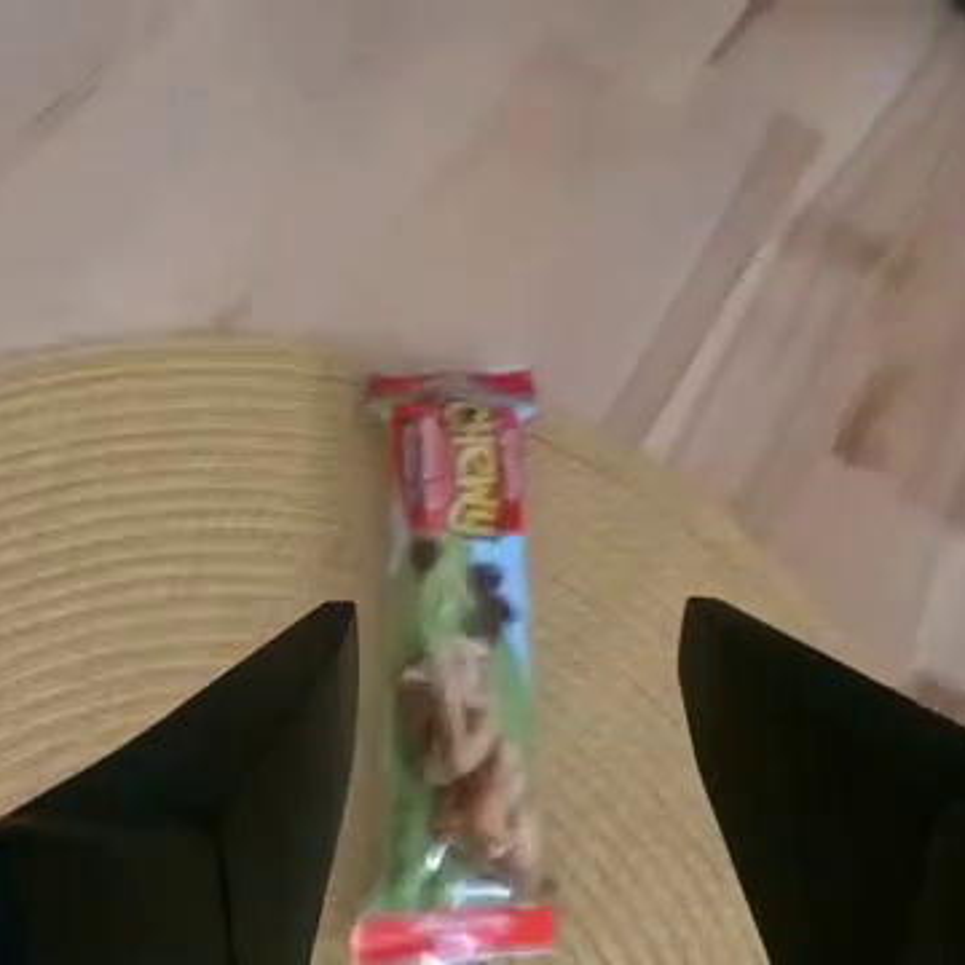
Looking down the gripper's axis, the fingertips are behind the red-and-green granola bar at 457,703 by 6 centimetres.
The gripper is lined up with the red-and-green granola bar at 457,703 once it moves 1 centimetre left and 5 centimetres down.
